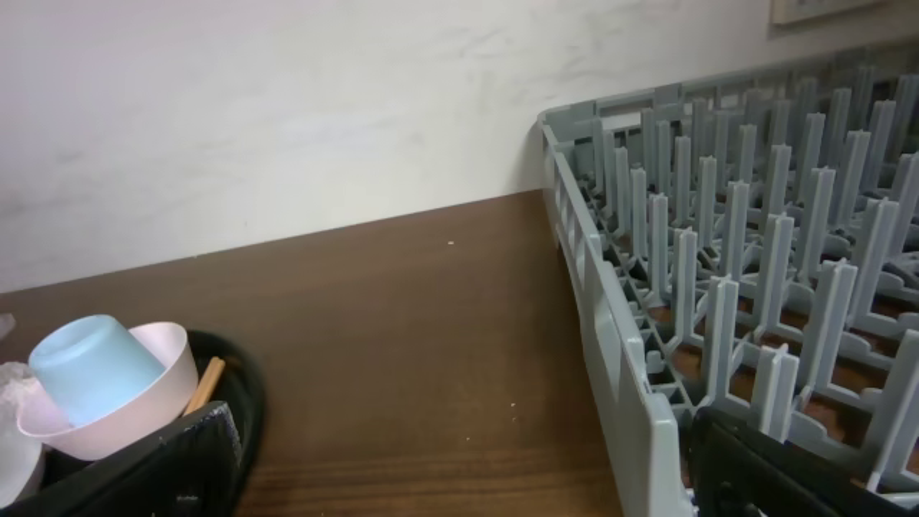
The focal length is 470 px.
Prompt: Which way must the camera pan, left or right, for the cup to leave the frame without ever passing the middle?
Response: Right.

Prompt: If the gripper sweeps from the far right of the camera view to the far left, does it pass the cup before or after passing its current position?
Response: After.

